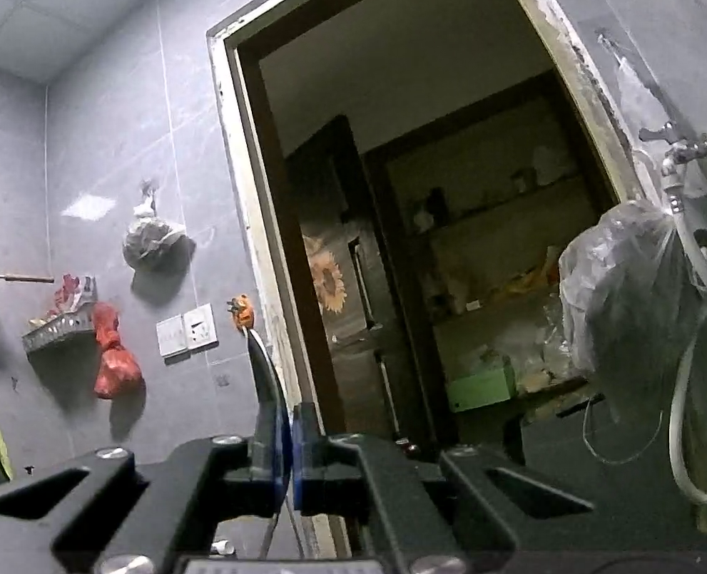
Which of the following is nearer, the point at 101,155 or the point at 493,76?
the point at 101,155

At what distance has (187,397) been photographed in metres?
1.094

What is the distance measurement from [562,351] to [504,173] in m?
0.721

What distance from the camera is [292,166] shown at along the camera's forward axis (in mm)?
1906

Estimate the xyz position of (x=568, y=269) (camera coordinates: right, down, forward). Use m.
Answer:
(0.288, -0.024, 0.667)

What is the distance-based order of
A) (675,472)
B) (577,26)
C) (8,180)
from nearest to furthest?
(675,472) → (577,26) → (8,180)

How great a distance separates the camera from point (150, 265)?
3.826 feet

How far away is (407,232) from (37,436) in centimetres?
154.8

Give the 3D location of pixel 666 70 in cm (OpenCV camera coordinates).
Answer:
(48.3, -32.0, 65.0)

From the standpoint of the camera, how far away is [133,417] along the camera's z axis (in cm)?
115.9

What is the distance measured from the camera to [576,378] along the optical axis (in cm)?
179.8

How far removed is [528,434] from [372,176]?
4.223ft

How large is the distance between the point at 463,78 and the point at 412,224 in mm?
637

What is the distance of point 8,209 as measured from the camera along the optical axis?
1.286 m

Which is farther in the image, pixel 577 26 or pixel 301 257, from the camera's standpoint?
pixel 301 257

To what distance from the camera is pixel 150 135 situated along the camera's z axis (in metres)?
1.235

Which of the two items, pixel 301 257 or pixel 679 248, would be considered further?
pixel 301 257

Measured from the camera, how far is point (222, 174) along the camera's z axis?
1123mm

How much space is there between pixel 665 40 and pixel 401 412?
4.318 feet

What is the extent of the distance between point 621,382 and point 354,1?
1044 mm

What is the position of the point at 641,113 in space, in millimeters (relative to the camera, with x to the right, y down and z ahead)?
(426, -248, 661)

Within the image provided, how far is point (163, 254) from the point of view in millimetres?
1142

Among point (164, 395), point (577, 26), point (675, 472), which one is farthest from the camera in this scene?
point (164, 395)
